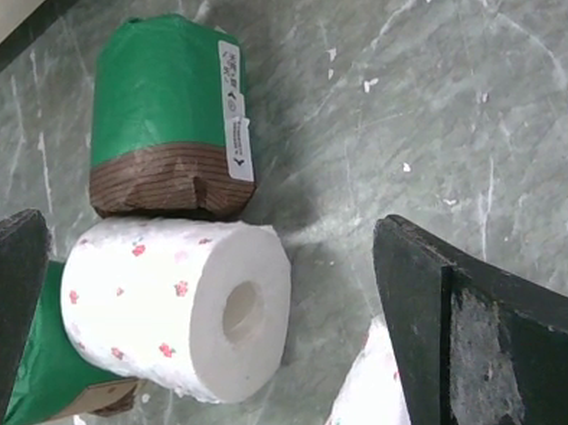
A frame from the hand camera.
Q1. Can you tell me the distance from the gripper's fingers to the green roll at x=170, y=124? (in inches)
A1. 9 inches

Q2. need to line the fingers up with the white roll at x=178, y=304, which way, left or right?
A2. left

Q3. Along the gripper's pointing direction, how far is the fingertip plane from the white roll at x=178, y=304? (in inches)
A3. 2 inches

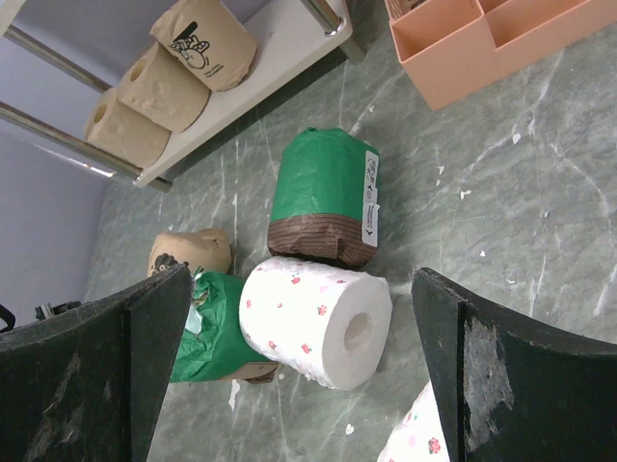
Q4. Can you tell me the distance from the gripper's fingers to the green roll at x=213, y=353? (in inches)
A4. 10 inches

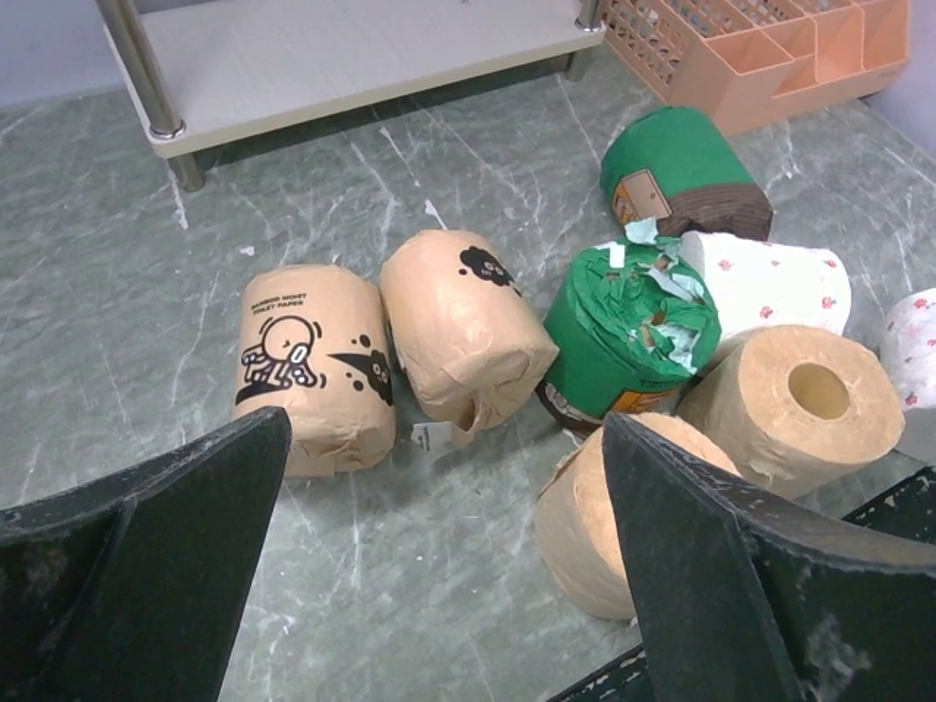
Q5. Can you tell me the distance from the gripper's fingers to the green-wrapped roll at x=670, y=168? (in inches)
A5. 17 inches

